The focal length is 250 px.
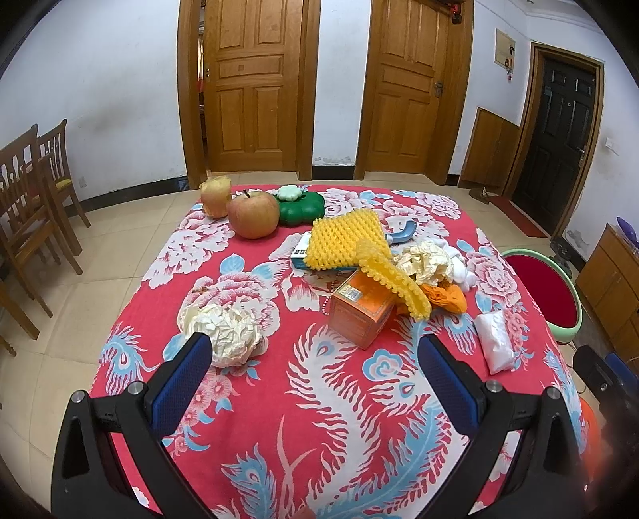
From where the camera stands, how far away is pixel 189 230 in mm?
349

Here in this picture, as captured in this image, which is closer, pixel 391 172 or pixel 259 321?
pixel 259 321

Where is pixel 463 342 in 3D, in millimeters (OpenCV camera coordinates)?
(156, 83, 218)

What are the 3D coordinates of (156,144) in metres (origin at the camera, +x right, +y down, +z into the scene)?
(-1.204, -0.903, 1.396)

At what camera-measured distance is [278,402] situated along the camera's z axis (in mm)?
171

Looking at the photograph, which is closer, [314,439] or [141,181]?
[314,439]

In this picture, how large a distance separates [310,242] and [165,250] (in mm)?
218

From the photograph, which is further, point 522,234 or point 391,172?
point 391,172

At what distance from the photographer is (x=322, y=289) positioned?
0.888ft

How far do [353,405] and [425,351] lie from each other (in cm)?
10.4

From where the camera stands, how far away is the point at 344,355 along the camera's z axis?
20.9 centimetres

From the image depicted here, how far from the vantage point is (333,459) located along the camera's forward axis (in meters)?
0.137

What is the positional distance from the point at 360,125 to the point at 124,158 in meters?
1.899

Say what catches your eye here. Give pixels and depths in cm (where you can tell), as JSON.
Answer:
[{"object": "white card", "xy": [300, 249]}, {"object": "red floral tablecloth", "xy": [256, 399], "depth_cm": 17.1}, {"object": "orange box", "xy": [362, 315], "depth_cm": 18.8}, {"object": "yellow foam net", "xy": [346, 239]}, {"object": "crumpled paper ball", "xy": [228, 327], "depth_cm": 16.7}]

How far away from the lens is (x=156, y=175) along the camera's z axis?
156.0cm

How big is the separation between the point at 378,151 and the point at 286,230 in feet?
6.685

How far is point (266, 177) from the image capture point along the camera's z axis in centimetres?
188.2

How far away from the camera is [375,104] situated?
1713mm
